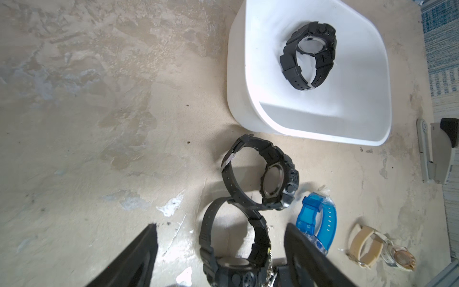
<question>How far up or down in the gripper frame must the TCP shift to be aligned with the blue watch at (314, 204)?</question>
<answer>down 7.9 cm</answer>
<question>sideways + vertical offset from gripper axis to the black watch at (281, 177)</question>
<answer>right 6.2 cm, down 2.2 cm</answer>
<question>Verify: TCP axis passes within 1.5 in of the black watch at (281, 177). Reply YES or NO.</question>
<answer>NO</answer>
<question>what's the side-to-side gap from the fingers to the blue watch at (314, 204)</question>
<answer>right 12.2 cm</answer>
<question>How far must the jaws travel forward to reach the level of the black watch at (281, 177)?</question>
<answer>7.1 cm</answer>
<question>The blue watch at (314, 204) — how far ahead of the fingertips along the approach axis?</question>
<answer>8.8 cm</answer>
